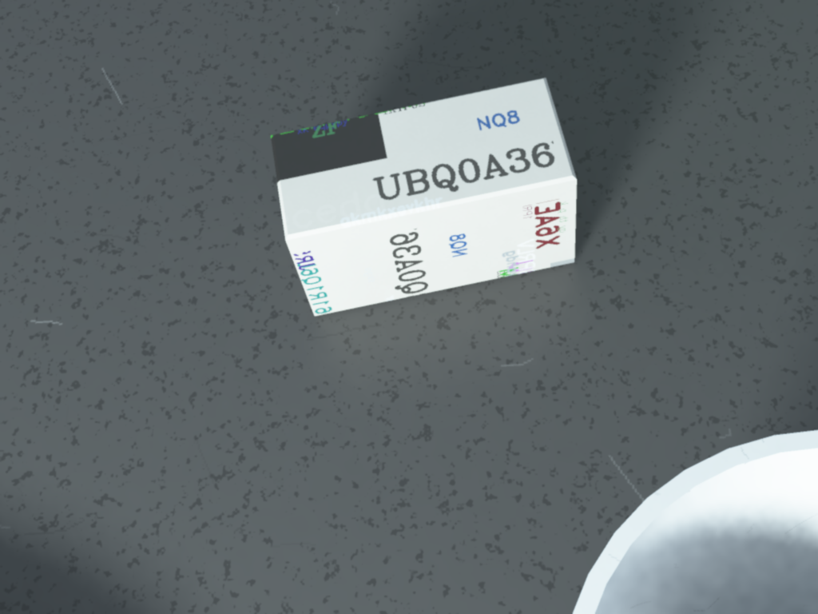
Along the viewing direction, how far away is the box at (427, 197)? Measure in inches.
10.8 inches
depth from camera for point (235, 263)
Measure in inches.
12.6 inches
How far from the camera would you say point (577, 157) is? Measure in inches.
12.7 inches
